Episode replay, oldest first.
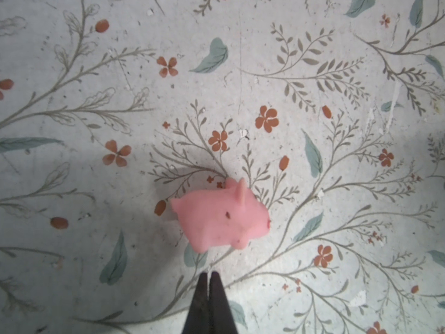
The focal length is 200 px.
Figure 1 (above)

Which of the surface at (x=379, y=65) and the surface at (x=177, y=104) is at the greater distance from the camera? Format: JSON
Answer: {"answer": "surface at (x=379, y=65)"}
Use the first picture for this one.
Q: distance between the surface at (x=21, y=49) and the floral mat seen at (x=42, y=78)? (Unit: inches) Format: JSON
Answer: {"answer_in": 0.6}
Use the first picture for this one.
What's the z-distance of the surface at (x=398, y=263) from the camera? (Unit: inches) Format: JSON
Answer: {"answer_in": 6.6}
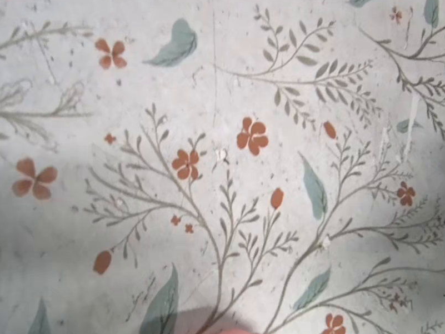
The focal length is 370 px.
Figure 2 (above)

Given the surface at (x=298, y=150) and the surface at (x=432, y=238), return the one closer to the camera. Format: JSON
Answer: {"answer": "surface at (x=298, y=150)"}
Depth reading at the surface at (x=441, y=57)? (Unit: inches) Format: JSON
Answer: {"answer_in": 10.1}
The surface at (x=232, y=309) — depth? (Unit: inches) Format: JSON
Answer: {"answer_in": 6.1}
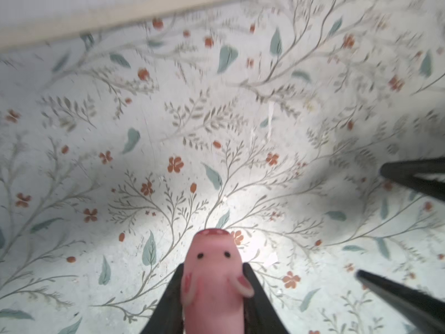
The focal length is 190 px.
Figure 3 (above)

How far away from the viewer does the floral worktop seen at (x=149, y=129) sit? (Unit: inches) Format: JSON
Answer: {"answer_in": 7.4}
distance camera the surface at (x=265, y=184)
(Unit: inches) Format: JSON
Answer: {"answer_in": 8.1}
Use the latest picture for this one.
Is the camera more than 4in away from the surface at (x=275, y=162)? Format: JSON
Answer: {"answer": true}
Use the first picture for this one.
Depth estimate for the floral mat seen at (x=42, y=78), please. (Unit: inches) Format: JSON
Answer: {"answer_in": 3.8}
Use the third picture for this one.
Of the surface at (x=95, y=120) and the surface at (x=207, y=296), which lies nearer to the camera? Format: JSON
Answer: {"answer": "surface at (x=207, y=296)"}
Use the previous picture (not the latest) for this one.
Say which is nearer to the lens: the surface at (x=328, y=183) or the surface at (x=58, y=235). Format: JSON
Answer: {"answer": "surface at (x=58, y=235)"}
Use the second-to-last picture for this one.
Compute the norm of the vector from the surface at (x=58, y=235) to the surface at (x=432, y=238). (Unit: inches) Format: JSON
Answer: {"answer_in": 8.1}
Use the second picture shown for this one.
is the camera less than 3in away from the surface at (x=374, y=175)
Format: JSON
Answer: {"answer": false}
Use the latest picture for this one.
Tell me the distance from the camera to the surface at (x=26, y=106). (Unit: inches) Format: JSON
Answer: {"answer_in": 6.7}
